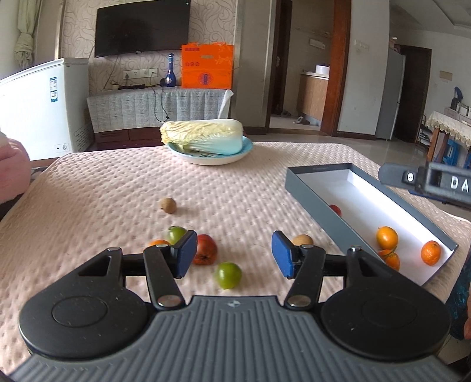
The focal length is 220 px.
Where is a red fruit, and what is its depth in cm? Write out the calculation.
Location: (205, 249)
Edge pixels: (203, 265), (209, 235)
Size in pixels = sqrt((209 - 203)^2 + (265 - 235)^2) = 31 px
True size: about 3.5 cm
Depth = focal length * true size / size in pixels = 220 * 3.5 / 31 = 24.8 cm
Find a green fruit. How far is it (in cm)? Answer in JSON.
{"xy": [228, 275], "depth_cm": 20.8}
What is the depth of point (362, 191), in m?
0.408
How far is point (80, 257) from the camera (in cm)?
21.7
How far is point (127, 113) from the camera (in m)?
1.583
